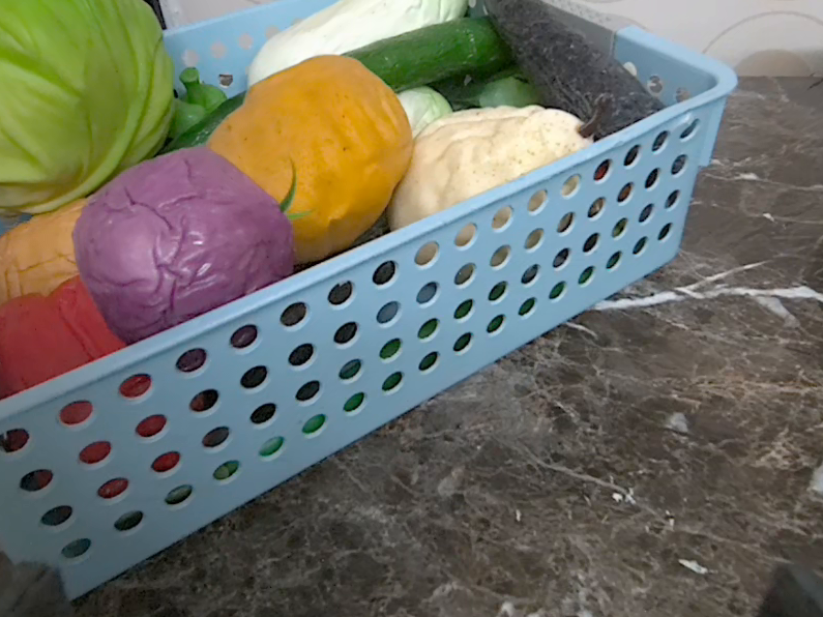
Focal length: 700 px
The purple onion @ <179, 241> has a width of 5.1 centimeters.
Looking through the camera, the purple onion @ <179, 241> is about 17.6 centimeters away.
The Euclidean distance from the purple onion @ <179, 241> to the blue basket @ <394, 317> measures 7.4 centimeters.
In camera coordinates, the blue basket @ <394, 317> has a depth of 22.1 centimeters.
